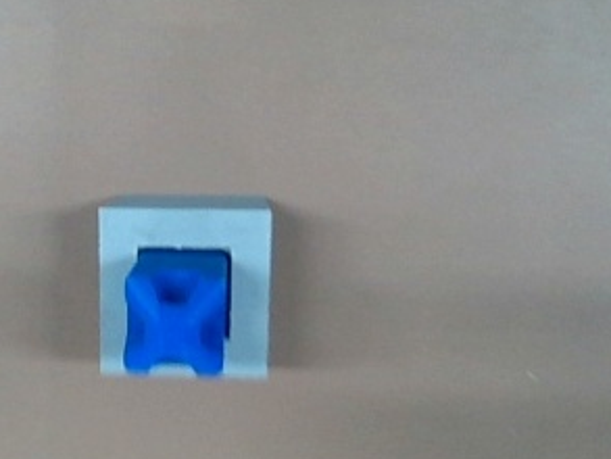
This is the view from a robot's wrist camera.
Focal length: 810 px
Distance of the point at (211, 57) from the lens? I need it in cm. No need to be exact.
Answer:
49 centimetres
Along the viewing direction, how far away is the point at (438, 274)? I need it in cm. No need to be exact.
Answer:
52 centimetres
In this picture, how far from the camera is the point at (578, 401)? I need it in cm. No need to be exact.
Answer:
54 centimetres
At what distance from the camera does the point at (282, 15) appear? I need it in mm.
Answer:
493 millimetres
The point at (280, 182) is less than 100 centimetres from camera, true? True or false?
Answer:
true
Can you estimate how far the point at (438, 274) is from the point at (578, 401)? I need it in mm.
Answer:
124 millimetres
